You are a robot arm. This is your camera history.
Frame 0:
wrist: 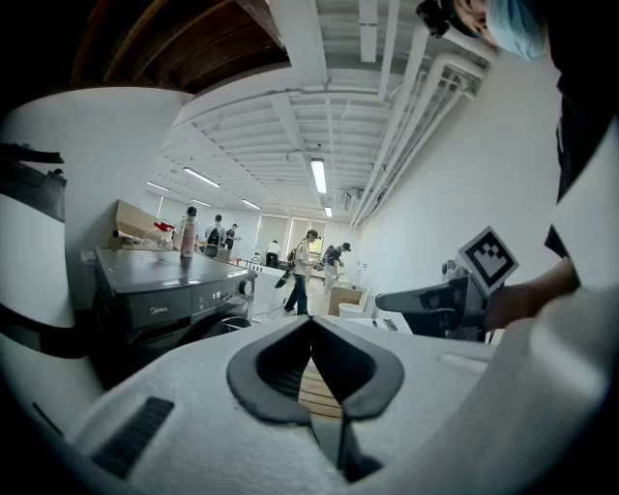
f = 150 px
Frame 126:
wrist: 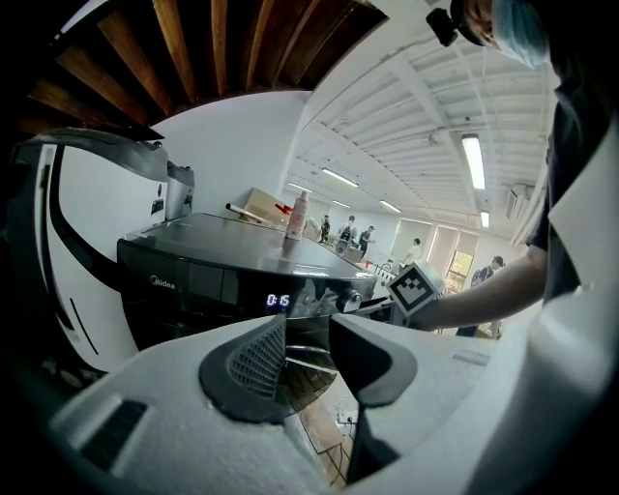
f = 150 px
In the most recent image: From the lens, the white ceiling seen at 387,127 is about 1.69 meters away.
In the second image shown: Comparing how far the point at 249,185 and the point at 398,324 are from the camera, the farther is the point at 249,185.
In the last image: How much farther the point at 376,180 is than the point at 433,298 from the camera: 3.58 meters.
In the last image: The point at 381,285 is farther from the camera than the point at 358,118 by 0.89 meters.
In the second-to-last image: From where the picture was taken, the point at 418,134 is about 1.19 meters away.
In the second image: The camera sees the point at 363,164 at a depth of 3.15 meters.
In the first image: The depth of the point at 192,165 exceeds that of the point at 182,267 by 2.50 meters.
